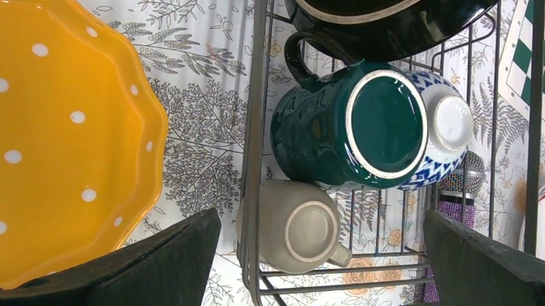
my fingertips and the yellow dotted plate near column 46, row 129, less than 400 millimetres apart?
Yes.
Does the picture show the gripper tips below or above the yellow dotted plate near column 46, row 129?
The gripper tips appear below the yellow dotted plate near column 46, row 129 in the picture.
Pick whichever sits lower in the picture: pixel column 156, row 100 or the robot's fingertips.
In the picture, the robot's fingertips appear lower than pixel column 156, row 100.
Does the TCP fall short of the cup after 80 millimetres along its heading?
No.
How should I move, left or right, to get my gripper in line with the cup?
Left, I think.
